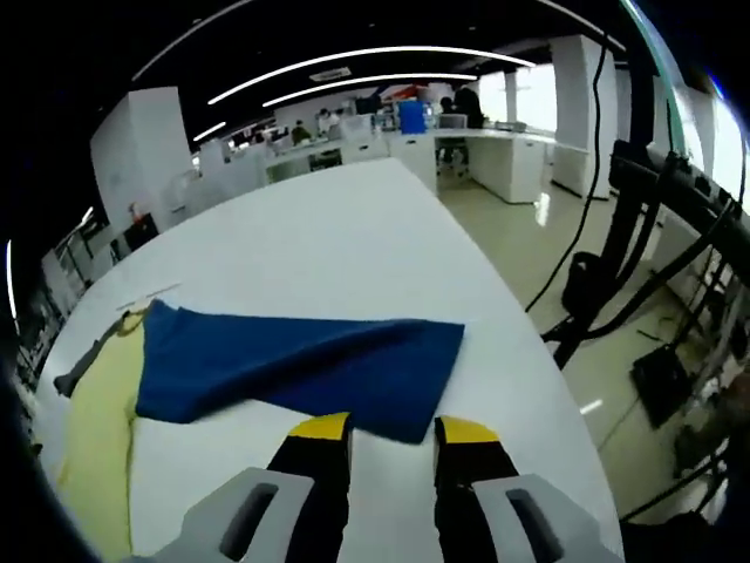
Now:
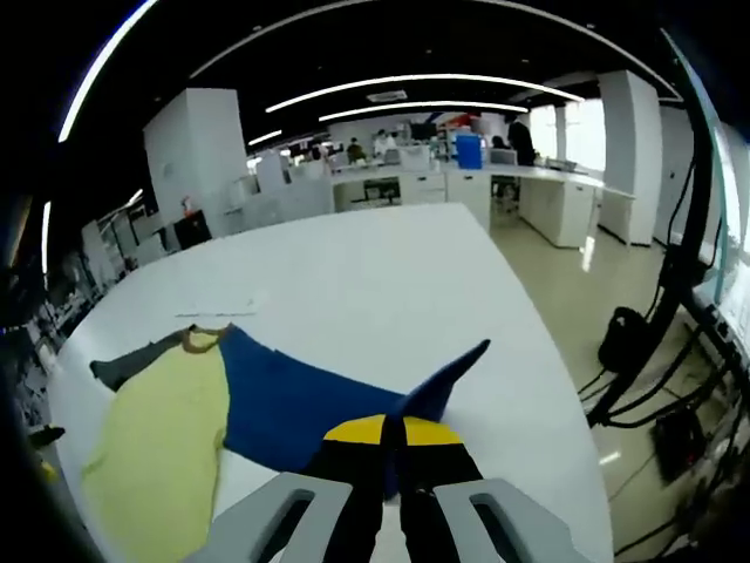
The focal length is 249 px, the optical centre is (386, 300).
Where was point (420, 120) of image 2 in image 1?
[365, 95]
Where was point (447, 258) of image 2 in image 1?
[369, 199]
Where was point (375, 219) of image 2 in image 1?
[311, 183]
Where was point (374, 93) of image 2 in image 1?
[317, 72]
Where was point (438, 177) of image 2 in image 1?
[380, 144]
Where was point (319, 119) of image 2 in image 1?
[263, 105]
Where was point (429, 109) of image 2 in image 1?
[375, 84]
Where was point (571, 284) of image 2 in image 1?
[526, 237]
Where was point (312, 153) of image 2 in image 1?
[255, 138]
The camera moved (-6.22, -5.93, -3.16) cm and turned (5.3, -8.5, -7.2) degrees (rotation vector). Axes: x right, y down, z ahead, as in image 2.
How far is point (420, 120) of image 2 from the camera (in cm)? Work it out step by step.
Same point in image 1: (365, 95)
Lens distortion: too large to triangulate
Estimated depth ≈ 474.8 cm
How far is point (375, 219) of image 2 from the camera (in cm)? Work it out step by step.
Same point in image 1: (311, 183)
Lens distortion: too large to triangulate
Estimated depth ≈ 73.8 cm
